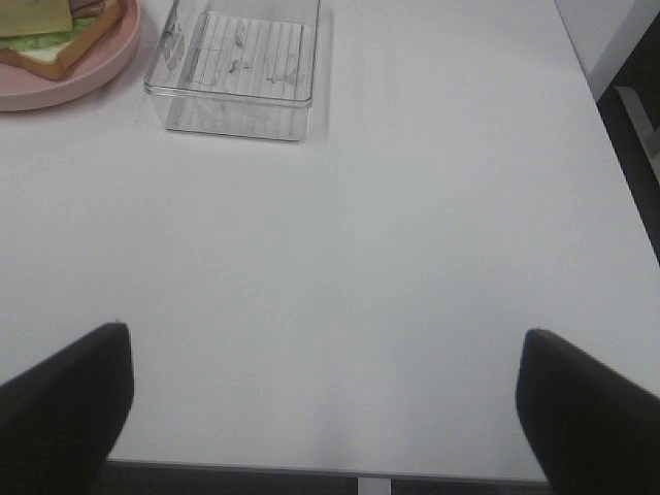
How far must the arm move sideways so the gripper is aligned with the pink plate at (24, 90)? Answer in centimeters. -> Left 25.2 centimeters.
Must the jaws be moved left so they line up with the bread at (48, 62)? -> Yes.
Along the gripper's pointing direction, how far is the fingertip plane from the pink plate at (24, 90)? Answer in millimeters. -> 359 millimeters.
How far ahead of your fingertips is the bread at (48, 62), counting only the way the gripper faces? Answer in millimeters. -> 362 millimeters.
